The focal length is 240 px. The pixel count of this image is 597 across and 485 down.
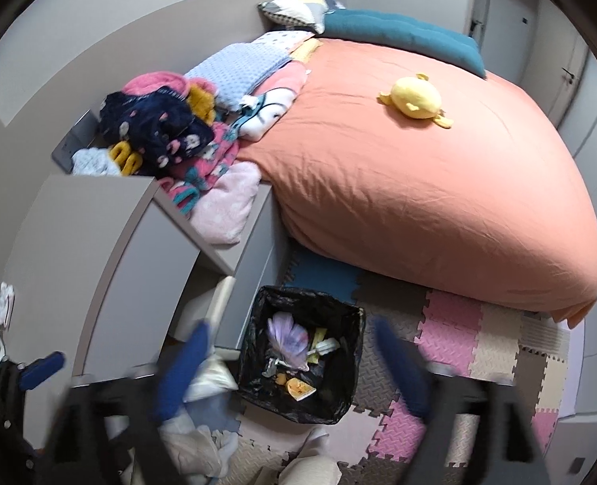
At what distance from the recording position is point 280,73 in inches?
28.47

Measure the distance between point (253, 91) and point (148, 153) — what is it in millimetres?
420

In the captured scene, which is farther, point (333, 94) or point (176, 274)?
point (333, 94)

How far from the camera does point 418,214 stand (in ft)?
1.89

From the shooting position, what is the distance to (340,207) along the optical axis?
0.64 meters

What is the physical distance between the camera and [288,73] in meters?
0.73

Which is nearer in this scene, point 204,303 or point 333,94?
point 204,303

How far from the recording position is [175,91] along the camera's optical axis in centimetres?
41.9

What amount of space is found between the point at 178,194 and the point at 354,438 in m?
0.97

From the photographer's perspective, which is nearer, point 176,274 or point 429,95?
point 176,274

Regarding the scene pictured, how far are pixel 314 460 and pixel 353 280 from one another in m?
0.68

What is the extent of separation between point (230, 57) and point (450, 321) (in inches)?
51.92

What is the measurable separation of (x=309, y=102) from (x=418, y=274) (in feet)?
2.32

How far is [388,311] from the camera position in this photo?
0.86 metres

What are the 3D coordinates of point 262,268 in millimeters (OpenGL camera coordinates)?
(-109, -77, -723)

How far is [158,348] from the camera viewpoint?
0.31 m

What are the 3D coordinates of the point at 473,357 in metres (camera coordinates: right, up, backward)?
(0.724, -0.457, -0.721)

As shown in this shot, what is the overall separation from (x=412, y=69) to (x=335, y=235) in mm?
991

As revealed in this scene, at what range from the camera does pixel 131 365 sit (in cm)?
25.2

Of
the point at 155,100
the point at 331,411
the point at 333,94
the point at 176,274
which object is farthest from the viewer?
the point at 333,94

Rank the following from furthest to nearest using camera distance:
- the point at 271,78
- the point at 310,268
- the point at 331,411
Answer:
the point at 310,268 → the point at 271,78 → the point at 331,411

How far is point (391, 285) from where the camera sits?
35.59 inches

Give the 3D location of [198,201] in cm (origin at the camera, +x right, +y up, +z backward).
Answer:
(-24.5, 10.4, -56.0)
